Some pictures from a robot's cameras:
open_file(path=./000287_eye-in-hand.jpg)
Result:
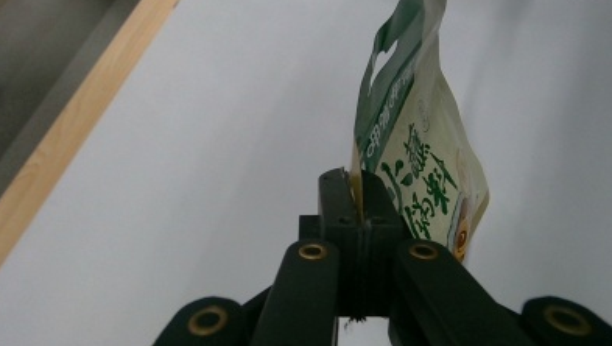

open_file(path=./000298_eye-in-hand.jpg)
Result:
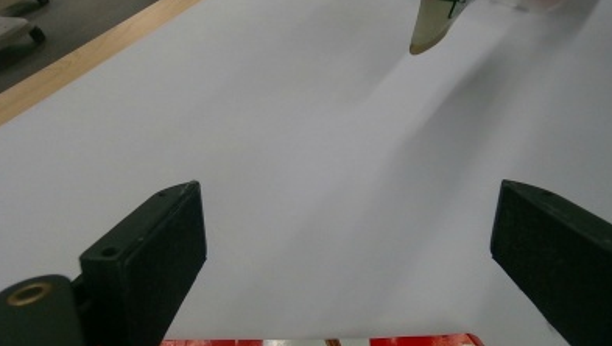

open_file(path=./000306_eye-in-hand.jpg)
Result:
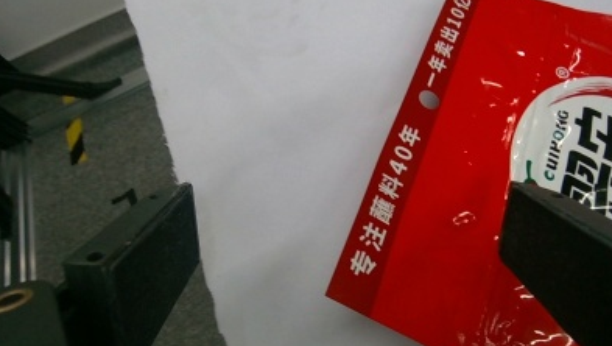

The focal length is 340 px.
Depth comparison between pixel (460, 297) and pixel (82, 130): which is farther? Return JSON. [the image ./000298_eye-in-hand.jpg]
{"answer": "pixel (82, 130)"}
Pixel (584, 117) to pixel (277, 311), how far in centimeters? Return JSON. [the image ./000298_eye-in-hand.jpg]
{"answer_cm": 27.1}
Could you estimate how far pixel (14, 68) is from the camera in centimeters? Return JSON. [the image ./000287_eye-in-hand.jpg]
{"answer_cm": 148.2}
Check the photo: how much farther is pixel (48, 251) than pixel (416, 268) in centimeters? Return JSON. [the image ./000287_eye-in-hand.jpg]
{"answer_cm": 24.4}
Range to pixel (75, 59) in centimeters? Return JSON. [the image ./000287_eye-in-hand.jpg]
{"answer_cm": 141.2}
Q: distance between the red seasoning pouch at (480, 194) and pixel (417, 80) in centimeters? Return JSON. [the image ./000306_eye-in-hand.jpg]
{"answer_cm": 4.7}
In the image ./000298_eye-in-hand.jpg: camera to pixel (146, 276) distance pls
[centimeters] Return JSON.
{"answer_cm": 6.8}
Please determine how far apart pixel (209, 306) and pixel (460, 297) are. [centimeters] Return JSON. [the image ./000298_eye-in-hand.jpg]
{"answer_cm": 14.8}
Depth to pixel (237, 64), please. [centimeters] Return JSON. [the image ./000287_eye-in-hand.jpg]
{"answer_cm": 34.3}
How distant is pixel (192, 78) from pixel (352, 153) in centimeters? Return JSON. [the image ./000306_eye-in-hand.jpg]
{"answer_cm": 10.0}
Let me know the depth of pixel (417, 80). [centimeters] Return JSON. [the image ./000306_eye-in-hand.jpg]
{"answer_cm": 12.7}
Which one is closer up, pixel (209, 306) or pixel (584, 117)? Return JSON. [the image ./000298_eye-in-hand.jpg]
{"answer": "pixel (209, 306)"}
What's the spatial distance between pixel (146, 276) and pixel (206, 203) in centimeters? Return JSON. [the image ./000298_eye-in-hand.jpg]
{"answer_cm": 18.2}
